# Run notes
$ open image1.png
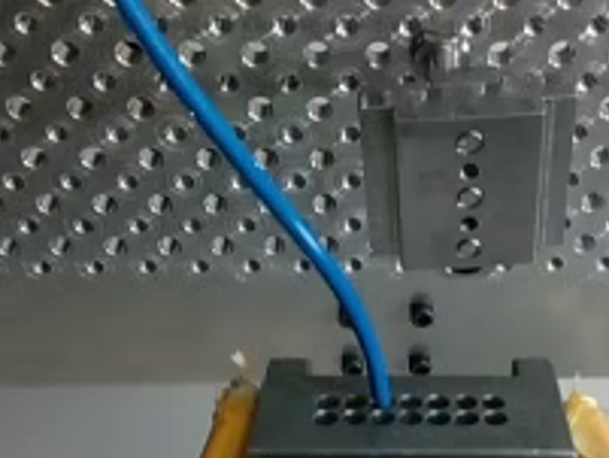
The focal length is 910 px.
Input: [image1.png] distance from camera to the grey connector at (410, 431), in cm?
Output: 11.4 cm
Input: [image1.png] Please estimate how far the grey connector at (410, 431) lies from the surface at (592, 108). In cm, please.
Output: 22.5 cm
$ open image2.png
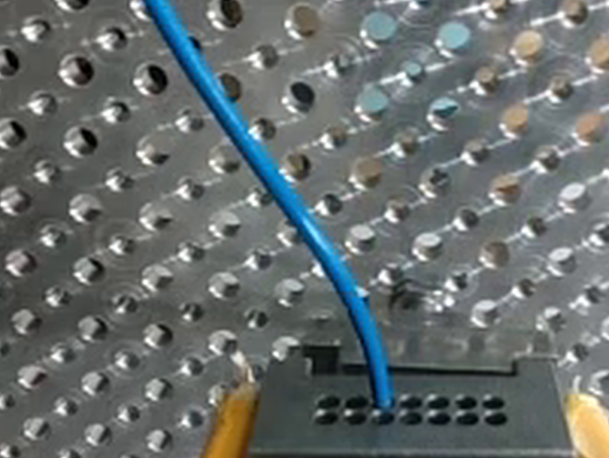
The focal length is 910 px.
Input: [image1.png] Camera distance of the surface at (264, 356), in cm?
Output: 39.6 cm
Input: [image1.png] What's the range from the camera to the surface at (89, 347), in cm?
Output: 39.5 cm
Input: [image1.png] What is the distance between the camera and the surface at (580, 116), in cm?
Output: 31.4 cm
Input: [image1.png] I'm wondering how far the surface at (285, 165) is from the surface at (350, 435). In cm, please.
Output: 22.4 cm
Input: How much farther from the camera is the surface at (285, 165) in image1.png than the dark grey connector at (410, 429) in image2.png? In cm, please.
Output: 21.7 cm
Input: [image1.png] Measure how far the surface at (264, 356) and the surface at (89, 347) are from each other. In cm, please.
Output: 7.4 cm
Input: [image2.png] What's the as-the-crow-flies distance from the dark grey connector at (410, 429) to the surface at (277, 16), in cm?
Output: 15.7 cm
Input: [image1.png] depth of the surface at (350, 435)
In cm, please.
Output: 11.4 cm
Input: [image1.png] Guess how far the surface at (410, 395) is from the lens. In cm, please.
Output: 12.0 cm
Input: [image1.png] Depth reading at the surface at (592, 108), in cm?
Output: 31.1 cm
